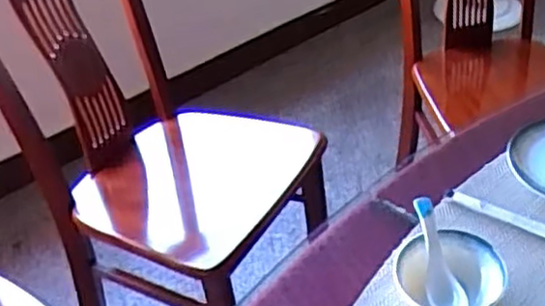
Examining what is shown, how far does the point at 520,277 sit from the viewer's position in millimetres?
763

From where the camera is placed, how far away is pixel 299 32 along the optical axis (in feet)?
9.227

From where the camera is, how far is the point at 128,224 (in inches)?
56.96

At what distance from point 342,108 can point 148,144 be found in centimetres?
97.7

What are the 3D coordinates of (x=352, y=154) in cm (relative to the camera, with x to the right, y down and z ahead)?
(25.4, 0.6, 222.8)

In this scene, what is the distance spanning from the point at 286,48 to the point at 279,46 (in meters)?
0.032

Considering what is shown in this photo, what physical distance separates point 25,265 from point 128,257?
2.028 ft

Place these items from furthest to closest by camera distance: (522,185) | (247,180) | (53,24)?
(247,180) → (53,24) → (522,185)

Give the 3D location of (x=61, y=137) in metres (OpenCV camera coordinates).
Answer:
(-0.599, -0.050, 2.140)

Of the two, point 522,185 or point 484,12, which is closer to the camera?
point 522,185

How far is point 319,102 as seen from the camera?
8.240 feet

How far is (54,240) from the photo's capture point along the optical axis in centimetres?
202.3

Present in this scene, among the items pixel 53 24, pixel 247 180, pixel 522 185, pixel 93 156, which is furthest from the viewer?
pixel 247 180

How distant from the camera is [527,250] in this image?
31.50 inches

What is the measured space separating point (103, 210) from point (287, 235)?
512 millimetres

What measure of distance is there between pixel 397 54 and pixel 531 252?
180.7 centimetres

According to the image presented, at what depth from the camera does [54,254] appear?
2027 millimetres

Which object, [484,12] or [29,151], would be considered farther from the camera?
[484,12]

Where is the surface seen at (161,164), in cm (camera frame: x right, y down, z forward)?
(-25.6, 2.4, 172.2)

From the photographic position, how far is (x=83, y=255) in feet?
5.087

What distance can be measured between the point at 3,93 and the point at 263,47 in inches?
57.69

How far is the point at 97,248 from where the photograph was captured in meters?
1.526

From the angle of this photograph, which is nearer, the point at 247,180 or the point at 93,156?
the point at 93,156
